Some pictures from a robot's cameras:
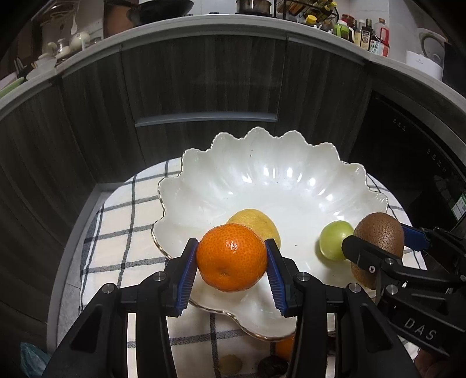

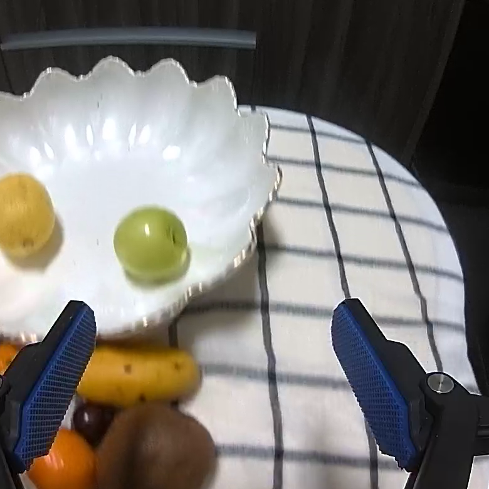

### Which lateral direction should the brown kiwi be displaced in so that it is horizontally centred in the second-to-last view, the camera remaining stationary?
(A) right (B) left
B

